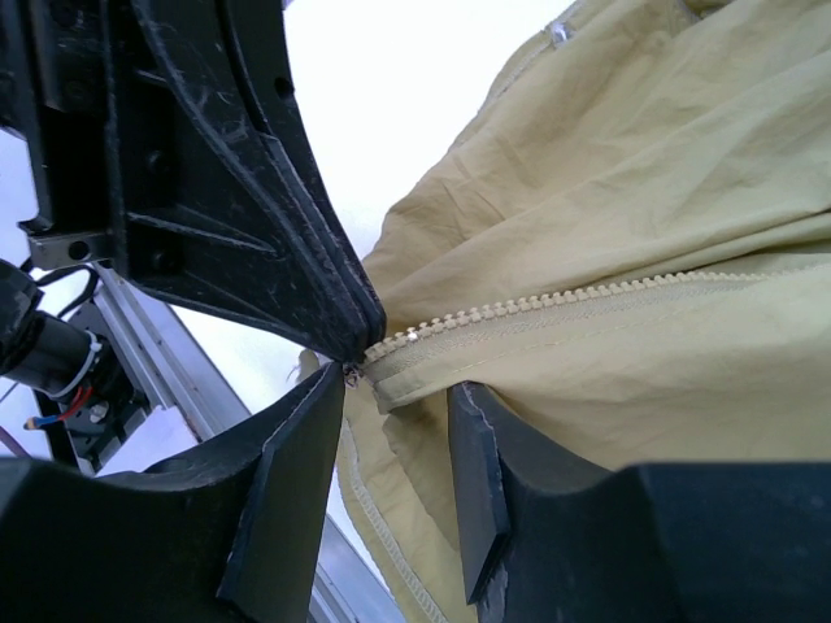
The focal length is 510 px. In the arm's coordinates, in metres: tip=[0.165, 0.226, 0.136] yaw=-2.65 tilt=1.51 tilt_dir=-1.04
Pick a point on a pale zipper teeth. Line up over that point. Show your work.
Pale zipper teeth: at (396, 344)
Where the gripper would land: (394, 375)
Error right in the image ≈ 0.005 m
Error up in the image ≈ 0.005 m
Image right, in the arm's axes = (cos(yaw), sin(yaw)) = (cos(-2.65), sin(-2.65)) = (-0.882, -0.472)
Image up, in the arm's axes = (-sin(yaw), cos(yaw)) = (0.472, -0.882)
Move = error right × image right + error up × image up = 0.005 × (-0.882, -0.472) + 0.005 × (0.472, -0.882) = (-0.002, -0.007) m
Target = tip + move = (0.165, 0.226) + (-0.002, -0.007) = (0.163, 0.219) m
Distance to move = √((-0.002)² + (-0.007)²) = 0.007 m
Lined up before the move (within 0.02 m)? 0.007 < 0.02, so yes
